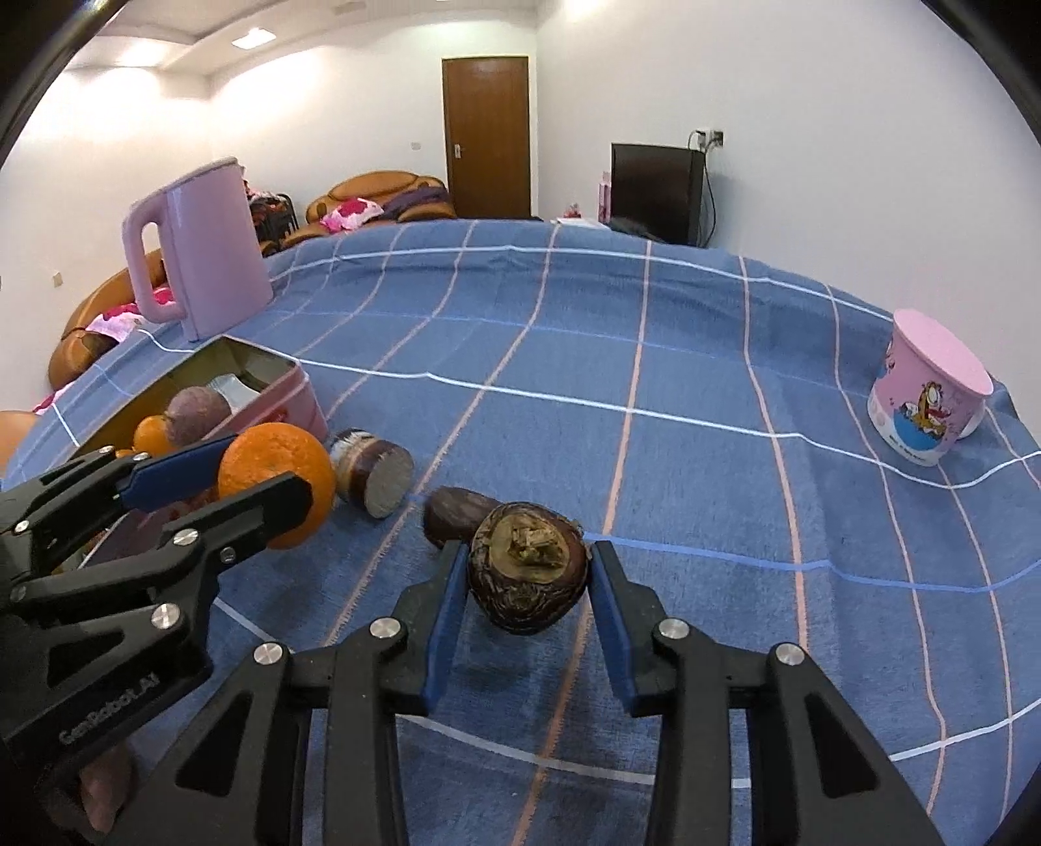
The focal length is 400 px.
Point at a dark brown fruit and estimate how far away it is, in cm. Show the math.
Location: (529, 565)
Endpoints: (472, 542), (580, 596)
Span in pixels = √((580 − 472)² + (596 − 542)²) = 121 px
Actual span ≈ 3.5 cm
Distance from the camera = focal length × actual span ÷ span in pixels = 400 × 3.5 ÷ 121 = 11.6 cm
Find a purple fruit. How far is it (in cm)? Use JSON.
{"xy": [200, 409], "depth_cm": 17.5}
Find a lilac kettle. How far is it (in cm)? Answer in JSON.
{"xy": [218, 280], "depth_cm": 34.1}
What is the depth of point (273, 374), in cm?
22.2
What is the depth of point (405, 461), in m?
0.171
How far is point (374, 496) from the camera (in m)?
0.159
